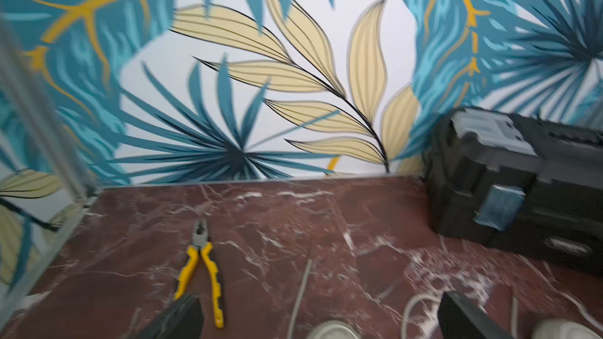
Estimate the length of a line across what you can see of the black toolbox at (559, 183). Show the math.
True size: about 23.3 cm
Endpoints: (544, 259), (572, 126)
Size in pixels = sqrt((572 - 544)^2 + (259 - 126)^2) = 136 px
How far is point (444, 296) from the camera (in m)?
0.10
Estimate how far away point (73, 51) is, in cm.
39.5
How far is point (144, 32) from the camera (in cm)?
39.7
